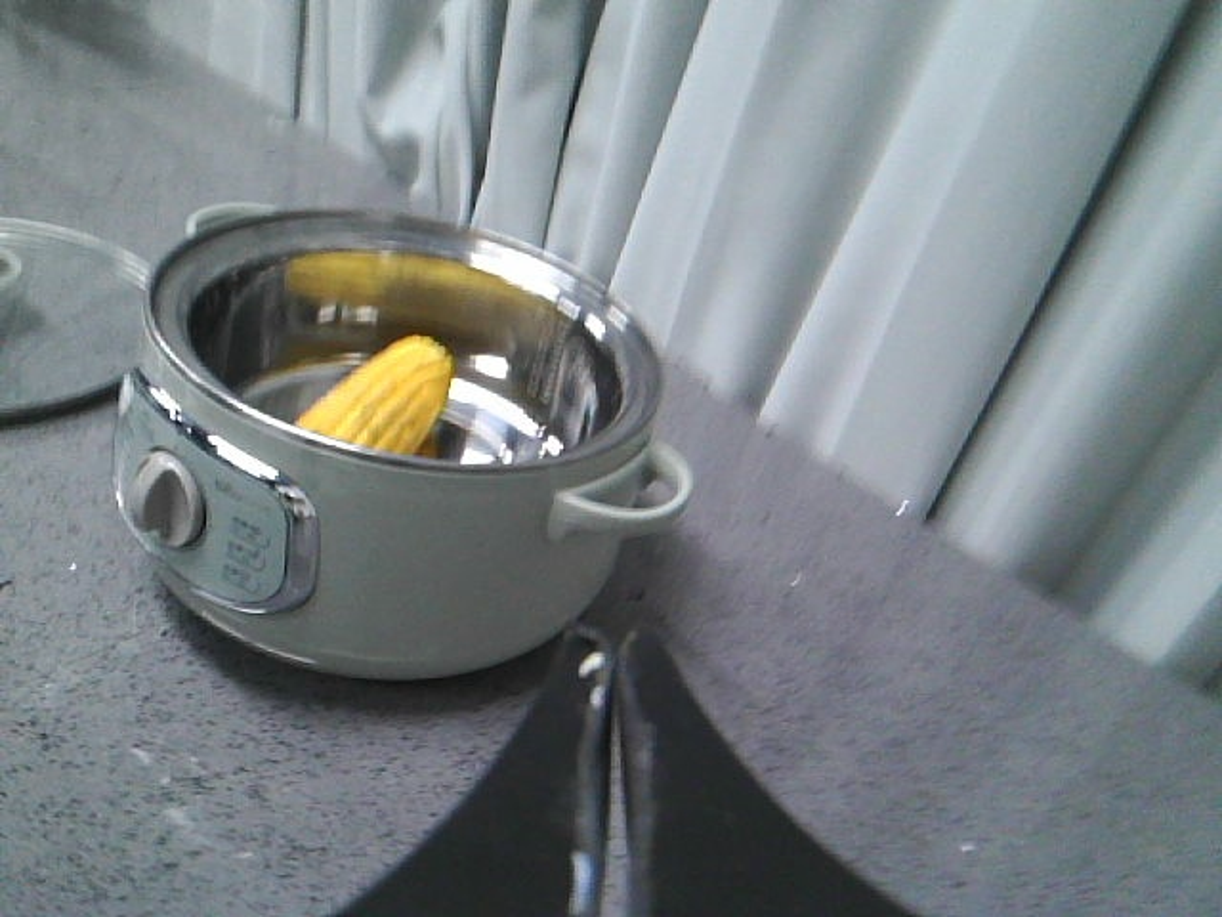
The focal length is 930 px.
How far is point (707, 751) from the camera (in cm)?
8.3
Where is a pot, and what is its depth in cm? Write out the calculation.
Position in the image: (442, 554)
Opposite edges: (123, 388), (677, 515)
Size in the image = sqrt((677 - 123)^2 + (515 - 388)^2) = 568 px
Actual size ≈ 23.4 cm
Distance from the camera = focal length * actual size / size in the image = 930 * 23.4 / 568 = 38.3 cm
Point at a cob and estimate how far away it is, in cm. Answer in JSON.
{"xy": [384, 396], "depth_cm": 45.2}
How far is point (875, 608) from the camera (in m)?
0.579
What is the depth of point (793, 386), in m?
0.732
